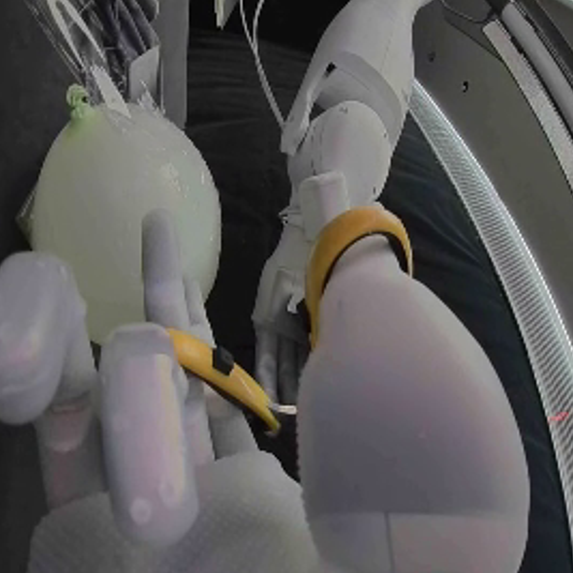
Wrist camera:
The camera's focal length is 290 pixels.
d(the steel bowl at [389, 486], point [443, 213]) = not in view
